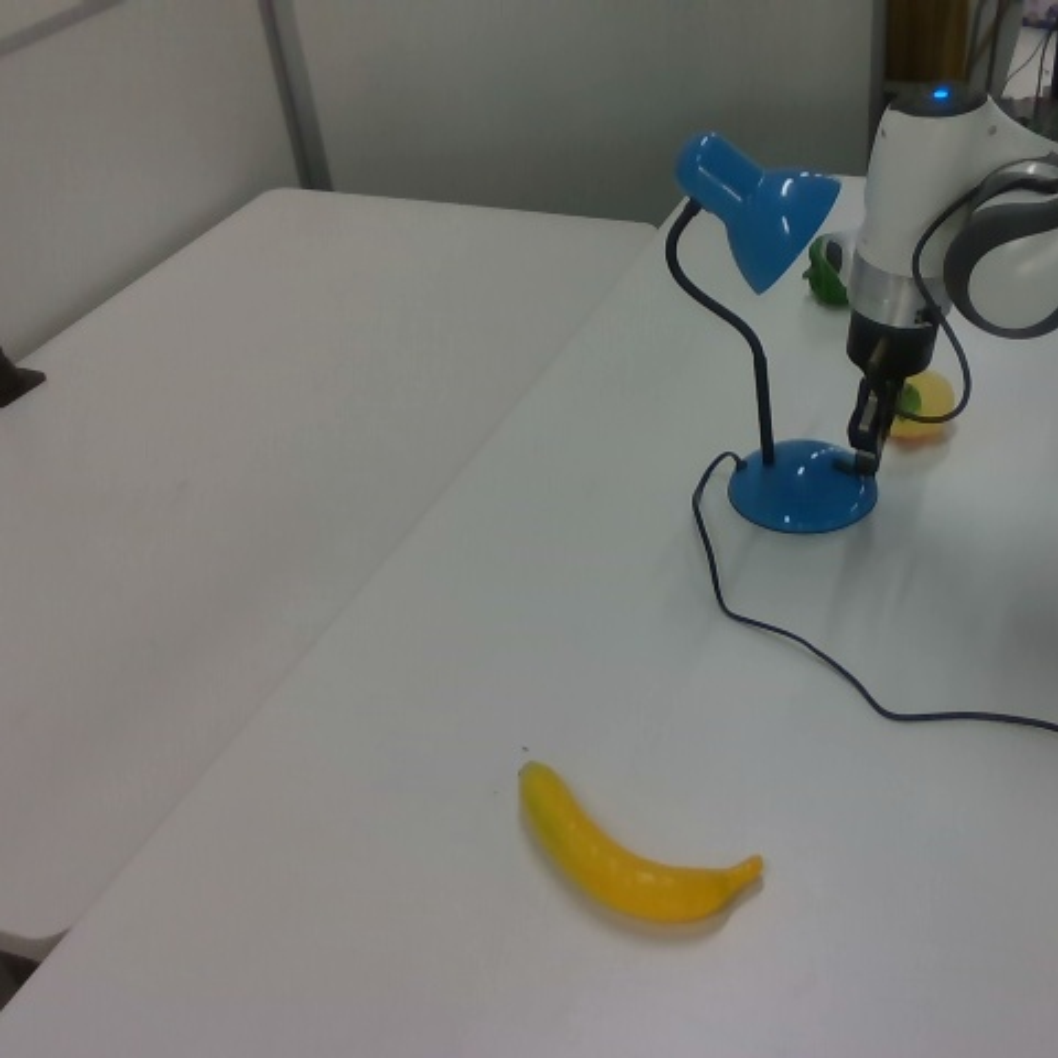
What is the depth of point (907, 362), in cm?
111.1
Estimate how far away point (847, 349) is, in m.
1.136
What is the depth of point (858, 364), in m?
1.126
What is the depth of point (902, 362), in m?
1.110
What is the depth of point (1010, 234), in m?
0.926
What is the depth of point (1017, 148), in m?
0.993
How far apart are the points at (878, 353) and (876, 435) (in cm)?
6.9
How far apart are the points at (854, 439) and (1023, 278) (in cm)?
26.0
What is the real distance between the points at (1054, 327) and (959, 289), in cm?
7.3
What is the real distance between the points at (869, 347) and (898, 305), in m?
0.053
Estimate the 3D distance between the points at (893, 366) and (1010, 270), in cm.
19.6
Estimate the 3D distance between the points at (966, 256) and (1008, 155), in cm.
10.5
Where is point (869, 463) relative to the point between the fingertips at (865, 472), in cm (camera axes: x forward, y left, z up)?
-2.5, -0.1, 0.7
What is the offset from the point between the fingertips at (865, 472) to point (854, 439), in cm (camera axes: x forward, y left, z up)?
-8.2, 1.9, 2.5
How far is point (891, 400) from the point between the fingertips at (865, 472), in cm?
10.1
